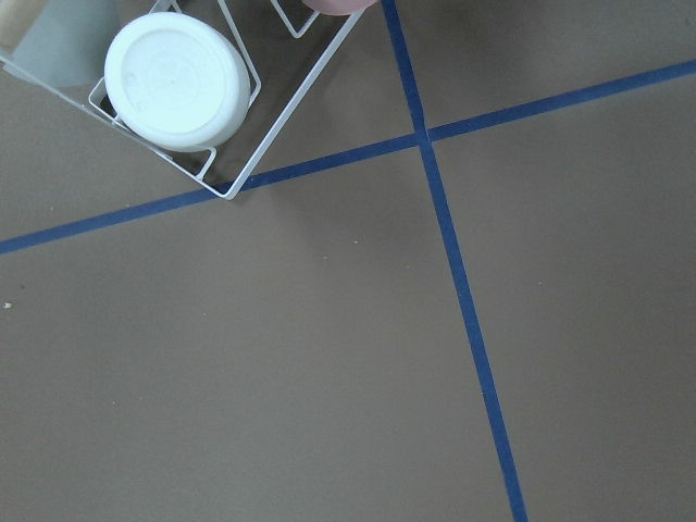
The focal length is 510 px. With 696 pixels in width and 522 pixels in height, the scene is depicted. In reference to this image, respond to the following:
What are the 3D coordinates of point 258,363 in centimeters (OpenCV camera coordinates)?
(-6.8, 7.5, 38.0)

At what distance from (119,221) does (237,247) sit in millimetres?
94

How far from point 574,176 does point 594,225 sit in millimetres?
38

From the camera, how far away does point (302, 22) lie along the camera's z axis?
37.6 cm

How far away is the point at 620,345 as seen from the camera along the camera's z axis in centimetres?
36.3

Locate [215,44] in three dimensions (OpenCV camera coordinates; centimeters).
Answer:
(-5.8, -9.7, 22.2)

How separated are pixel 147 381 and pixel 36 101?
0.234 meters

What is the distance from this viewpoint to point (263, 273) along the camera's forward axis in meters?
0.380

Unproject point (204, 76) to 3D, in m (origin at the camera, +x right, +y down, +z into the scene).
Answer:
(-0.063, -0.083, 0.224)

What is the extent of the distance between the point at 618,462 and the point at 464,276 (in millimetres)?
172

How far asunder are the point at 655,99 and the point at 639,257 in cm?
11.4

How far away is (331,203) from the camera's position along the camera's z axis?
1.240 feet

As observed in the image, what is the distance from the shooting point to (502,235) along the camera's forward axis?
14.55 inches

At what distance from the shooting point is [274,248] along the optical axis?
1.247ft

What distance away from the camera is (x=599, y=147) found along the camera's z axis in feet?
1.200

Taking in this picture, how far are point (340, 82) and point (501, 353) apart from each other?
23.4 cm

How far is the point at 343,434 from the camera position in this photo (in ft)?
1.230

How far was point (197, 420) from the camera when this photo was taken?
0.382 meters
